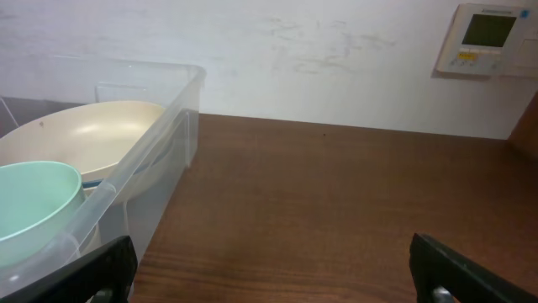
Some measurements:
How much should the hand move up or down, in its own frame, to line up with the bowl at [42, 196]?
38 mm down
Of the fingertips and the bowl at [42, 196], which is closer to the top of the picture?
the bowl at [42, 196]
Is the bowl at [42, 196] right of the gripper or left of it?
left
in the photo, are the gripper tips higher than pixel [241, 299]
yes
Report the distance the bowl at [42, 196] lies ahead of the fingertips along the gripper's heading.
88 mm
